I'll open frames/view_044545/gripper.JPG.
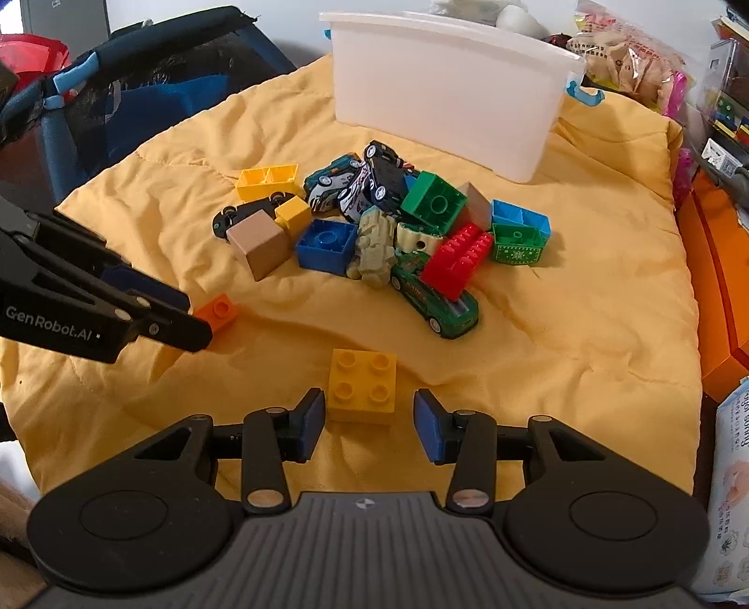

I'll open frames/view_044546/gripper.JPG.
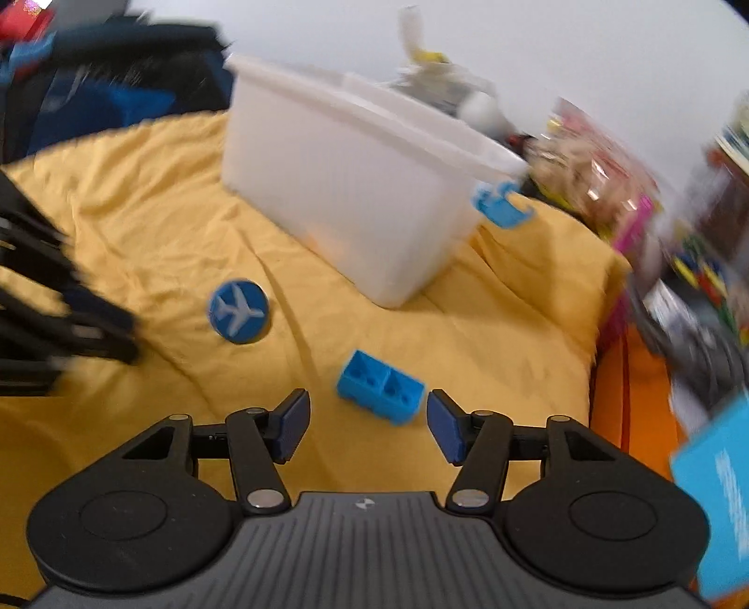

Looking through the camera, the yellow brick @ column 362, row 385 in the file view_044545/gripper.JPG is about 161 millimeters away.
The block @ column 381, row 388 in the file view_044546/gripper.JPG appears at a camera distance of 202 millimeters.
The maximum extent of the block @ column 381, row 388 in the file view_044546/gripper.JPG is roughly 50 millimeters.
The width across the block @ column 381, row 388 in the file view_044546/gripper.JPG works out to 30 millimeters.
